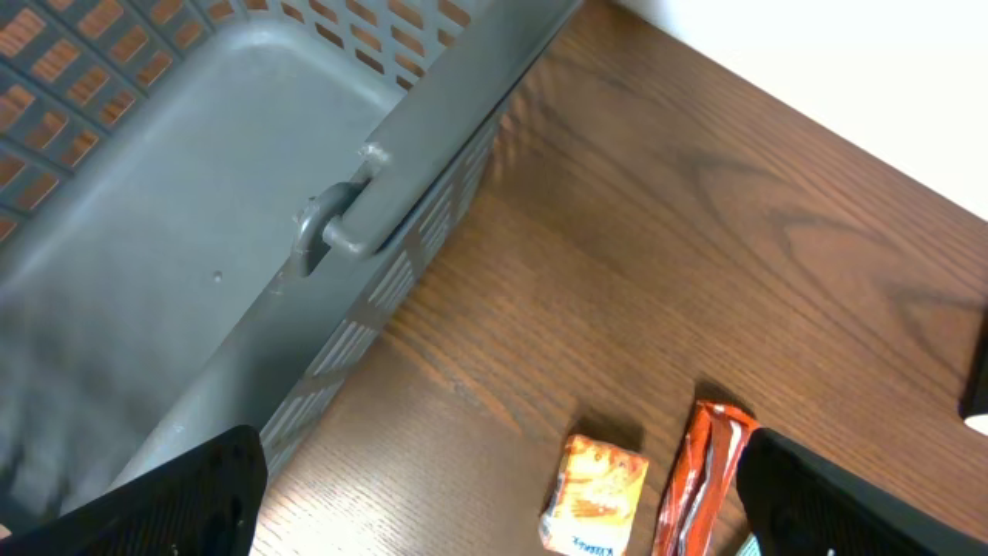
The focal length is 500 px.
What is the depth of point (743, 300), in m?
0.39
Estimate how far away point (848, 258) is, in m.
0.40
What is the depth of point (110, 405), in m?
0.30
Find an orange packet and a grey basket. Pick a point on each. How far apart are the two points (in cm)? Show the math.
Orange packet: pixel (588, 518), depth ~ 32.1 cm
Grey basket: pixel (238, 186), depth ~ 33.4 cm
Difference across the image ~ 31.7 cm
Depth difference = 33.4 - 32.1 = 1.3 cm
Straight-line distance = sqrt(difference across the image**2 + depth difference**2) = sqrt(31.7**2 + 1.3**2) = 31.7 cm
